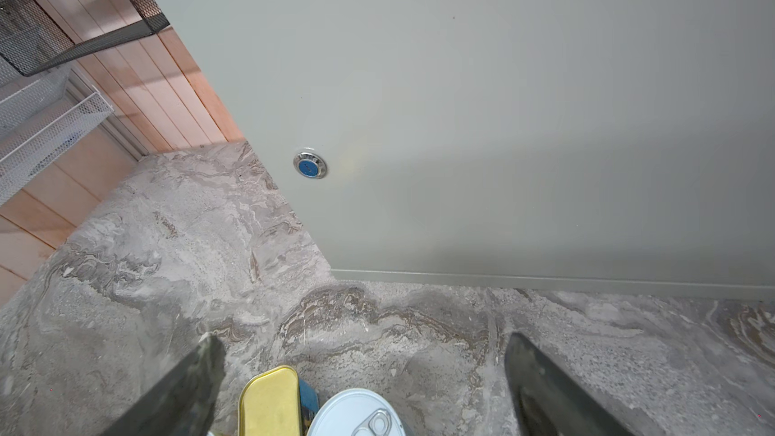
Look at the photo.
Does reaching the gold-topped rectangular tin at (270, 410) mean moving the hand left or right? Left
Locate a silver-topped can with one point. (356, 424)
